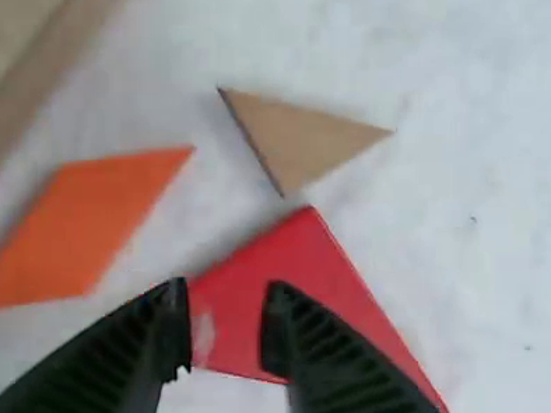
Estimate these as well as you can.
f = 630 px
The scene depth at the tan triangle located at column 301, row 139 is 7.3 inches.
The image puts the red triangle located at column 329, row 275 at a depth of 7.3 inches.
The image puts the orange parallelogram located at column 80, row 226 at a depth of 6.9 inches.
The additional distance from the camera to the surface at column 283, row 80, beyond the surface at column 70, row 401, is 3.7 inches.
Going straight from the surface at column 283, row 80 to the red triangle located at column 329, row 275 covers 2.3 inches.
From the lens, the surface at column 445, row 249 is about 7.7 inches away.
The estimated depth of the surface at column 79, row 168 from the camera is 6.9 inches.
